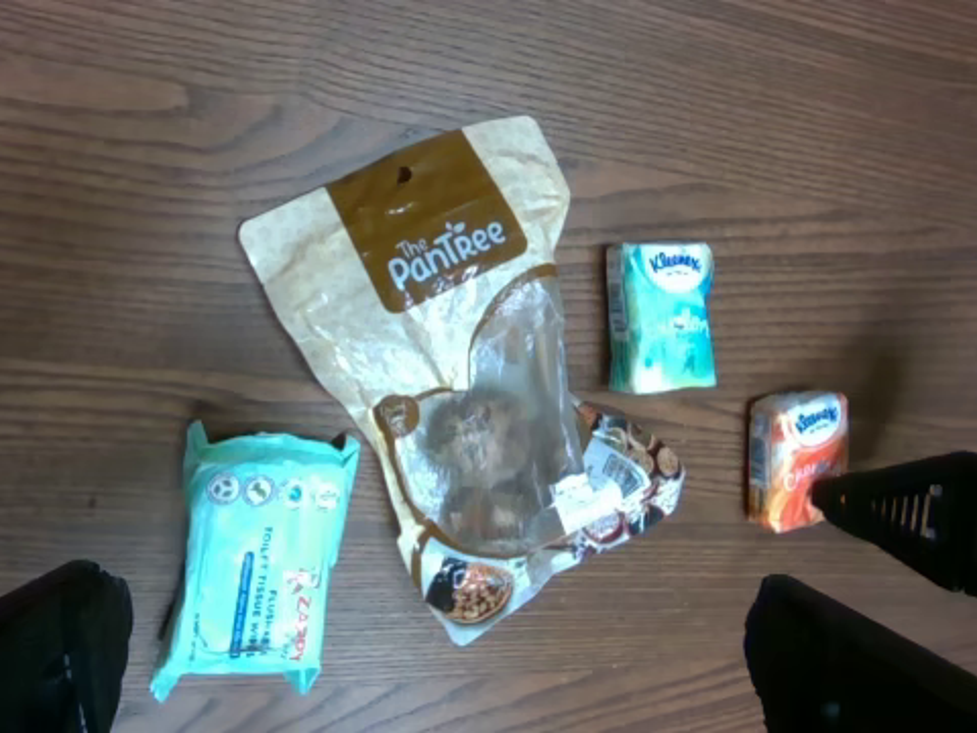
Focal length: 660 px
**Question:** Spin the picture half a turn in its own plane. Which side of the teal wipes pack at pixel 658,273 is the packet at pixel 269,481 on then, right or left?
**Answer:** Right.

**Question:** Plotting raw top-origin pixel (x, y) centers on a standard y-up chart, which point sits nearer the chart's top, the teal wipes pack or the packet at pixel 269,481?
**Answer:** The packet.

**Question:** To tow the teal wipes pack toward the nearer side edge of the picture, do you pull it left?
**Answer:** No.

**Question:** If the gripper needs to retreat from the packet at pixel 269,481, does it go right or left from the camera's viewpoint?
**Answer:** Right.

